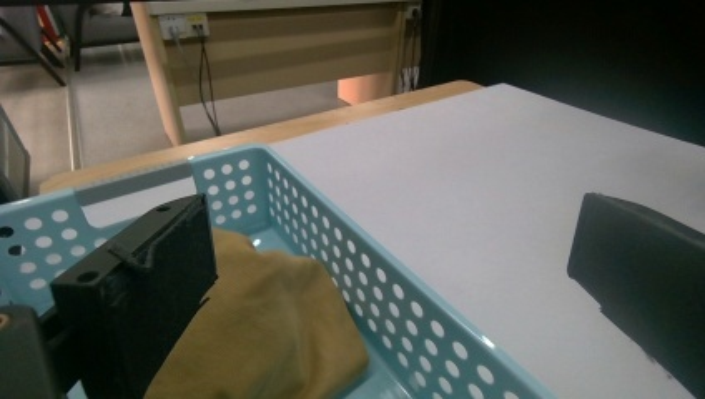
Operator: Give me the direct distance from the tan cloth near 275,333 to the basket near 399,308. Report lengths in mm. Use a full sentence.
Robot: The tan cloth near 275,333 and the basket near 399,308 sit about 71 millimeters from each other.
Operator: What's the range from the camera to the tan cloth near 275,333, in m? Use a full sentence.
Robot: The tan cloth near 275,333 lies at roughly 0.191 meters from the camera.
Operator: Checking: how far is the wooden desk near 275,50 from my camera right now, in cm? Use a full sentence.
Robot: From the lens, the wooden desk near 275,50 is about 160.9 centimeters away.
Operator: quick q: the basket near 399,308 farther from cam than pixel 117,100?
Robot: No
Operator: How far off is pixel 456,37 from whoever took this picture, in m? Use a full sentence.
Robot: From the lens, pixel 456,37 is about 1.368 meters away.
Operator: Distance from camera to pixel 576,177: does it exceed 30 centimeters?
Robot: Yes
